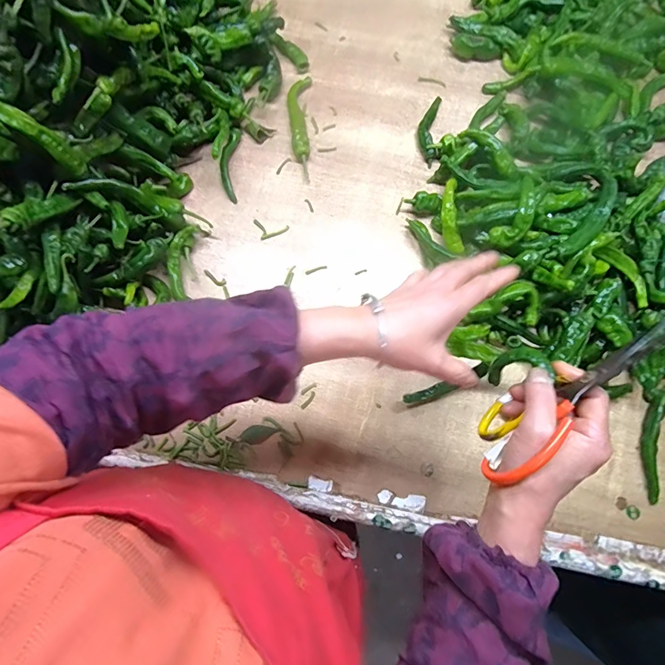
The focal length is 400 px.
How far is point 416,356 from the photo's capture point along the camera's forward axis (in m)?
0.326

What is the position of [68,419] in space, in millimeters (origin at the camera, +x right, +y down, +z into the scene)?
(-164, 54, 250)

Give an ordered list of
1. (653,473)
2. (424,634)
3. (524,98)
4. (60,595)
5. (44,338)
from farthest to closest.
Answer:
(524,98) > (653,473) > (424,634) > (44,338) > (60,595)

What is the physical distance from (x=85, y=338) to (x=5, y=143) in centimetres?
31.9

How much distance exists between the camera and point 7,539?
205 millimetres

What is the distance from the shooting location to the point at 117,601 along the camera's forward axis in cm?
20.1

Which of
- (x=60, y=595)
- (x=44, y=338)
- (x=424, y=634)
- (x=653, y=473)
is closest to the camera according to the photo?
(x=60, y=595)

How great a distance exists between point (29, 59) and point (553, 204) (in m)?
0.660

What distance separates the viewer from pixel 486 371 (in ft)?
1.794

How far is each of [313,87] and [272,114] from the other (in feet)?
0.266

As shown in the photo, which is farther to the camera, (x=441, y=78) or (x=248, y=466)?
(x=441, y=78)

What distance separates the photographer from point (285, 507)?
1.401 feet

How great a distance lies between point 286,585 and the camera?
0.944 ft

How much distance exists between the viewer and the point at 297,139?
24.25 inches

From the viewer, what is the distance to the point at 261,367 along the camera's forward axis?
303 millimetres

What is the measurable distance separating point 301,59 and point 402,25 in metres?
0.192

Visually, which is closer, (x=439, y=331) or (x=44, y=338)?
(x=44, y=338)

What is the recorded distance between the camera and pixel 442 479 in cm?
53.1

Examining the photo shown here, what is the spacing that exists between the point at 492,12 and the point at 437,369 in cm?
64.6

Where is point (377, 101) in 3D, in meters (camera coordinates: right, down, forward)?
(0.073, -0.379, 0.657)

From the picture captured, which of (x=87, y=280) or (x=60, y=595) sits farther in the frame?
(x=87, y=280)

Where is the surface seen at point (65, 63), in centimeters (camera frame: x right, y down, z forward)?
(-29.5, -29.8, 44.3)

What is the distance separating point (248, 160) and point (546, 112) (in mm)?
471
